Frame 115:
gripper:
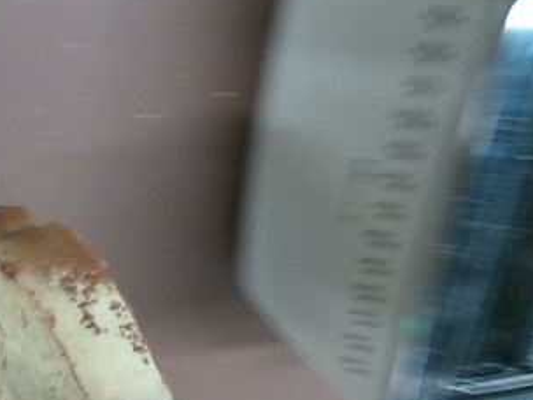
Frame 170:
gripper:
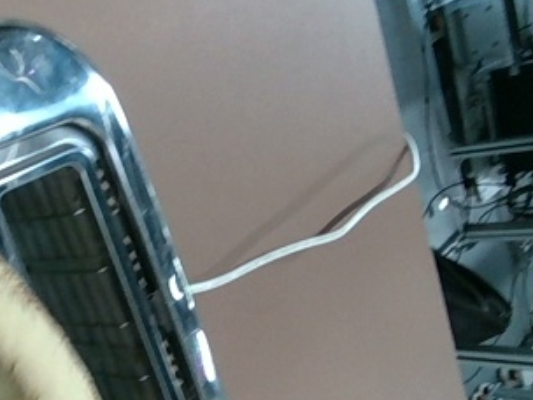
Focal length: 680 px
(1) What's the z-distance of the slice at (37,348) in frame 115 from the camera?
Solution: Around 144 mm.
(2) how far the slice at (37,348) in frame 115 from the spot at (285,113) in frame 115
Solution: It comes to 248 mm.
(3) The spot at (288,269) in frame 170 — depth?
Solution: I'd estimate 611 mm.
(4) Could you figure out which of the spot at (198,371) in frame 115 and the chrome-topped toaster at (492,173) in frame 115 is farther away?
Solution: The spot at (198,371) in frame 115, I'd say.
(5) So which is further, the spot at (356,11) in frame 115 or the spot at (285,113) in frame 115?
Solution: My answer is the spot at (285,113) in frame 115.
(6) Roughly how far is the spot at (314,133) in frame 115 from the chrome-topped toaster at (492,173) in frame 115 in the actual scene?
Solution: 98 mm or so.
